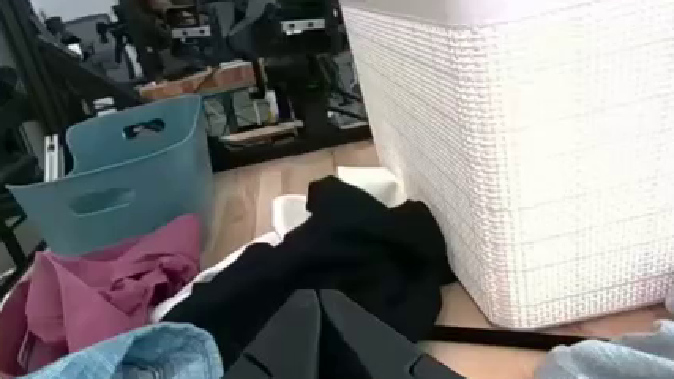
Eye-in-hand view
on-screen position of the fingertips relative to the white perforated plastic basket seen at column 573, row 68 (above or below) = below
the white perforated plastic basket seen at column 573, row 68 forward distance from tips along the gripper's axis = 15.8 centimeters
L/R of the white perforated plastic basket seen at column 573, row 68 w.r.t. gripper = right
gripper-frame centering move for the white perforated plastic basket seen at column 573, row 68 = 12.9 centimeters right, 4.4 centimeters up
